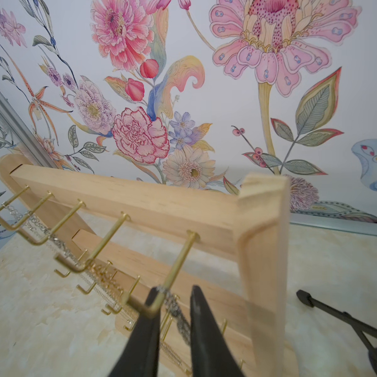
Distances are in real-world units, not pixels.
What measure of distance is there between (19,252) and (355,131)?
29.37 inches

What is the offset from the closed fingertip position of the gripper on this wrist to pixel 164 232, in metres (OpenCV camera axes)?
(-0.005, -0.028, 0.000)

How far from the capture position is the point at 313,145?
1.027 ft

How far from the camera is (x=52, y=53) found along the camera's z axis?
394 millimetres

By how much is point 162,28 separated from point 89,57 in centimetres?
16.5

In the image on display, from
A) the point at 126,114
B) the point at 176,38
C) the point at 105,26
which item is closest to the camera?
the point at 176,38

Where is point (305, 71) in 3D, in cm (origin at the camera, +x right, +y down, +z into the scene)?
(13.8, -13.1, 25.8)

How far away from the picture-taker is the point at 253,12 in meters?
0.239

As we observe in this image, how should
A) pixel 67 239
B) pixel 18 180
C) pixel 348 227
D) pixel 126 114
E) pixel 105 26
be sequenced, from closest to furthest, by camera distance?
pixel 18 180, pixel 67 239, pixel 105 26, pixel 348 227, pixel 126 114

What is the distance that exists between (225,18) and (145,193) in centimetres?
25.6

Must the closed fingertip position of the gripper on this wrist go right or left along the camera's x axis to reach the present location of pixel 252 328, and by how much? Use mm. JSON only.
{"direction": "right", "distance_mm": 34}

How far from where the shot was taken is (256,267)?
7.0 cm

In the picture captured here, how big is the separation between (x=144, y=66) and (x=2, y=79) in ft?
1.529

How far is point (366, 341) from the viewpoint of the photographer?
22.1cm

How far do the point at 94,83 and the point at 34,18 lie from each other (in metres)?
0.143

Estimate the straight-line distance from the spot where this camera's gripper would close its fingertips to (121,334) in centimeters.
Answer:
29.9

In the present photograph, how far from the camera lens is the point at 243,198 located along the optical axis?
0.204 ft

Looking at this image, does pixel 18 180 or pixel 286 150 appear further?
pixel 286 150

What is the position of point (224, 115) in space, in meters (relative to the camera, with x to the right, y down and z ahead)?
(0.055, -0.109, 0.335)

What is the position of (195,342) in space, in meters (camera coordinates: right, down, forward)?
(0.002, 0.047, 0.072)

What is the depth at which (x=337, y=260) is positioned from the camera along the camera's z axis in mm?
319

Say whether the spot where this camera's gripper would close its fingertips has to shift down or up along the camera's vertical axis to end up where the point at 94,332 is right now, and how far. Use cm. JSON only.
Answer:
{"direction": "down", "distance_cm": 17.1}

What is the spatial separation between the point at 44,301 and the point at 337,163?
0.567 metres

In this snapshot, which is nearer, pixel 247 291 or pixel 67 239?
pixel 247 291

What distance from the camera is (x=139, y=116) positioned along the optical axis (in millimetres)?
408

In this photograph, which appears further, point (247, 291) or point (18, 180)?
point (18, 180)

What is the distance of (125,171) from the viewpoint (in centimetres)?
55.3
